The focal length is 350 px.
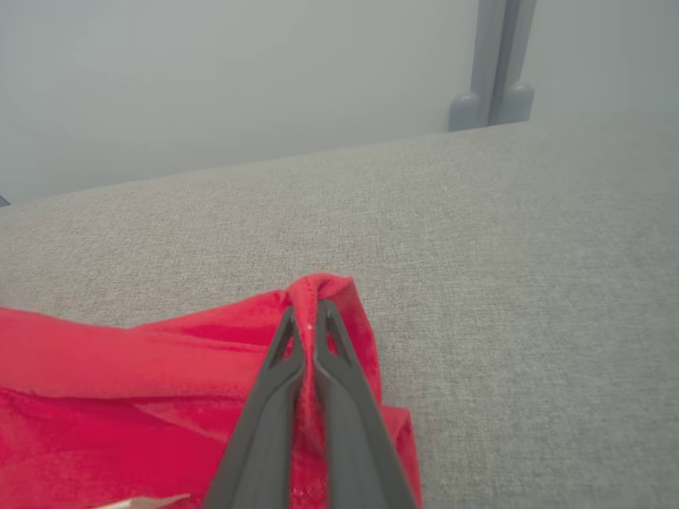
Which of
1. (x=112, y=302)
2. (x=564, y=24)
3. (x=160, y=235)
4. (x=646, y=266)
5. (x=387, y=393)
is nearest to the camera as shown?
(x=387, y=393)

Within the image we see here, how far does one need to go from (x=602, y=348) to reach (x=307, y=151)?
1.645ft

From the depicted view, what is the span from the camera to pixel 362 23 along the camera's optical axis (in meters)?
0.45

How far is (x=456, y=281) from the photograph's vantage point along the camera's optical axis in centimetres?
17.2

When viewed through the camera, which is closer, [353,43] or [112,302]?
[112,302]

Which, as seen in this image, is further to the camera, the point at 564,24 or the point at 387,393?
the point at 564,24

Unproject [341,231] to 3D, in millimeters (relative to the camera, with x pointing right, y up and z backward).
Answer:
(1, 13, -208)

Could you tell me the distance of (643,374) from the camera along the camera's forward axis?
5.30 inches

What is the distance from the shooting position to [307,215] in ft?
0.74

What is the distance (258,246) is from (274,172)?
0.08 m

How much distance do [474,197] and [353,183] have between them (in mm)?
76

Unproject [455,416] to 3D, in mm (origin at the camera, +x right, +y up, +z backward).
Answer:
(44, -62, -132)

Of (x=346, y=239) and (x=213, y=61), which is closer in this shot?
(x=346, y=239)

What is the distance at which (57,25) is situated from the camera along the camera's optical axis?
17.47 inches

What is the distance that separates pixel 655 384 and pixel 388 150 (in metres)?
0.20

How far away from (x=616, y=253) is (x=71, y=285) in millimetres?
318

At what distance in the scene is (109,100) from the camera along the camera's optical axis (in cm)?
51.9

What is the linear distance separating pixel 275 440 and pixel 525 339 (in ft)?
0.41

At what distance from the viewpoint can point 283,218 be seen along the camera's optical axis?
22.6 centimetres

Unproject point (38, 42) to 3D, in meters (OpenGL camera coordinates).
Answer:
(-0.418, 0.297, -0.457)

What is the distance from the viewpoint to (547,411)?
130mm

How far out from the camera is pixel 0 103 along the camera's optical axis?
520 mm

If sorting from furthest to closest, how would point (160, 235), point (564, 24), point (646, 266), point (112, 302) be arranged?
point (564, 24)
point (160, 235)
point (112, 302)
point (646, 266)
